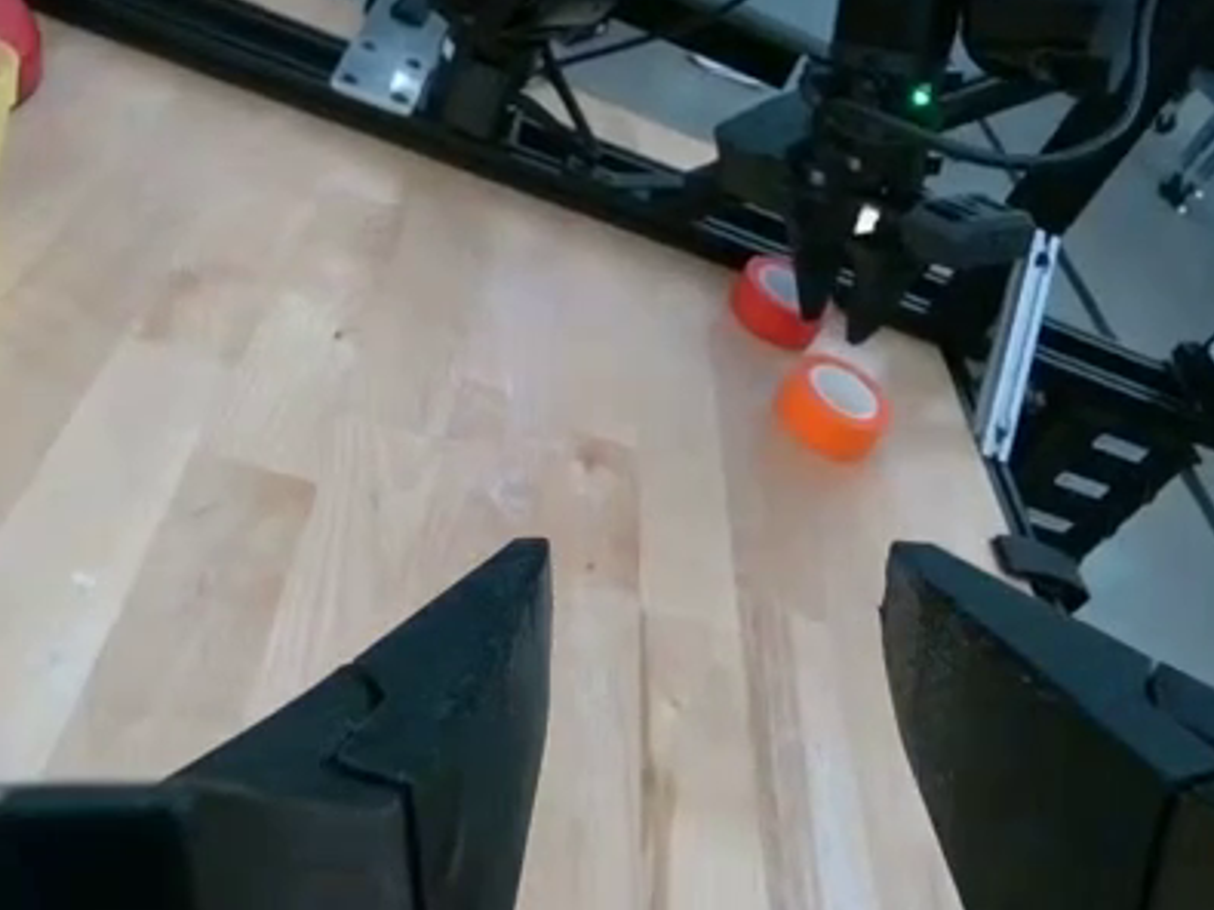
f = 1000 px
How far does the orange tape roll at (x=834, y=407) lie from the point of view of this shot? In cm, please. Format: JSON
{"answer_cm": 54.3}
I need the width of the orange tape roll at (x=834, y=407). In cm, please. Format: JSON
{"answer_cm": 6.1}
